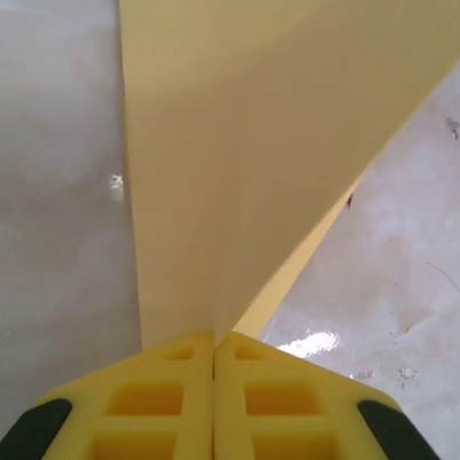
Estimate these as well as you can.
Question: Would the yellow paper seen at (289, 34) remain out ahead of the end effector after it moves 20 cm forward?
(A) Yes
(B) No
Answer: (B)

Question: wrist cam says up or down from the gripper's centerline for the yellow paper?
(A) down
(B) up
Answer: (B)

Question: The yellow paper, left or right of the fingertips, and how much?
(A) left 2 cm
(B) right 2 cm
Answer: (B)

